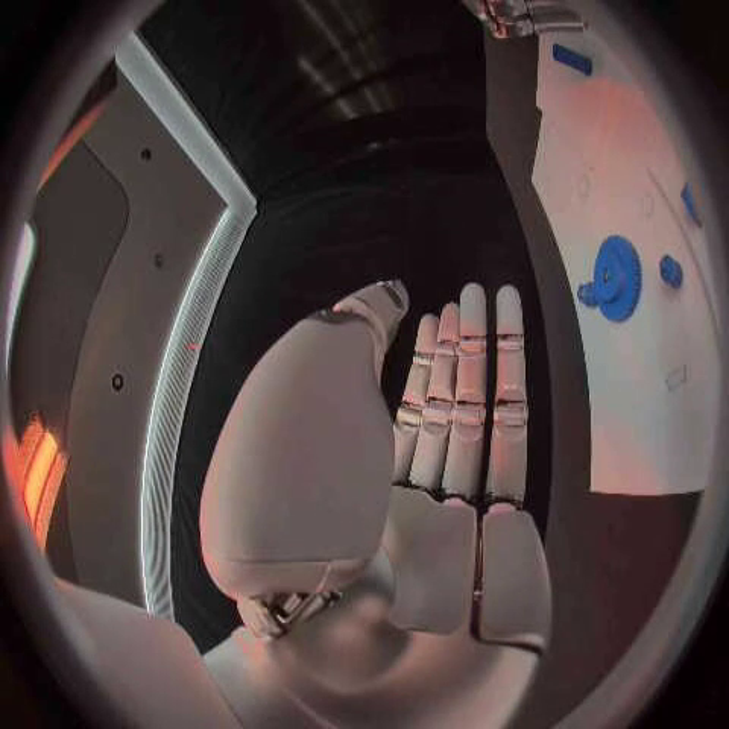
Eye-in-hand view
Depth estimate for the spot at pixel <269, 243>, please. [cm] 112.9 centimeters
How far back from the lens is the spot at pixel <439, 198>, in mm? 757 millimeters
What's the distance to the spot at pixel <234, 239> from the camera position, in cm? 129.1 centimeters
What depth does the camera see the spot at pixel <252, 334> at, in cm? 96.5 centimeters
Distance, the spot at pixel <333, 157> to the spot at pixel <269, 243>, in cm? 60.5 centimeters
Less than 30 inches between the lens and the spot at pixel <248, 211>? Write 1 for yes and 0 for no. 0
